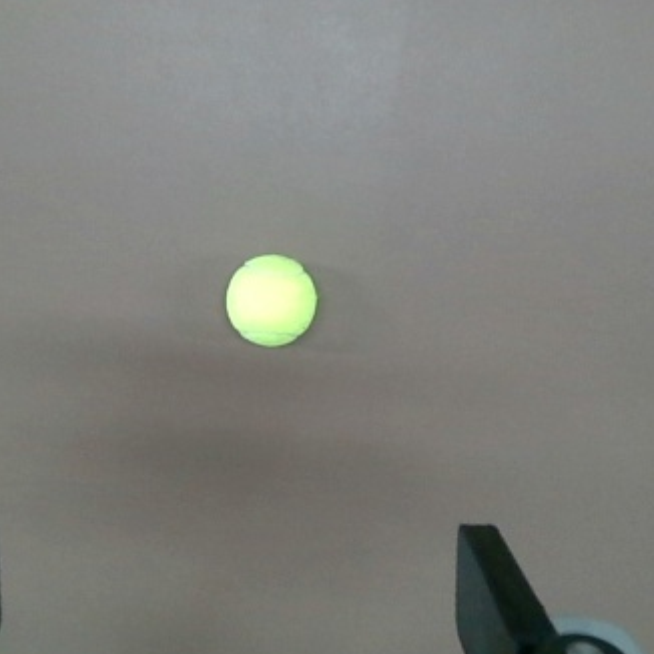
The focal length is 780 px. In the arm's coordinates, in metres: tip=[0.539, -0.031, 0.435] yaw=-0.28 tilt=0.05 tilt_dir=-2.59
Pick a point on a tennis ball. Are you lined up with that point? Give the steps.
Tennis ball: pixel (269, 299)
Spot straight below the gripper: (282, 262)
Gap right in the picture ≈ -0.009 m
Gap up in the picture ≈ -0.024 m
Picture right, in the arm's axes = (cos(yaw), sin(yaw)) = (cos(-0.28), sin(-0.28)) = (0.961, -0.276)
Picture up, in the arm's axes = (-sin(yaw), cos(yaw)) = (0.276, 0.961)
Move = gap right · picture right + gap up · picture up = -0.009 · (0.961, -0.276) + (-0.024) · (0.276, 0.961) = (-0.015, -0.021) m
Target = tip + move = (0.539, -0.031) + (-0.015, -0.021) = (0.524, -0.052) m
Length of the move = √((-0.015)² + (-0.021)²) = 0.026 m
Lined up (within 0.02 m)? 0.026 ≥ 0.02, so no
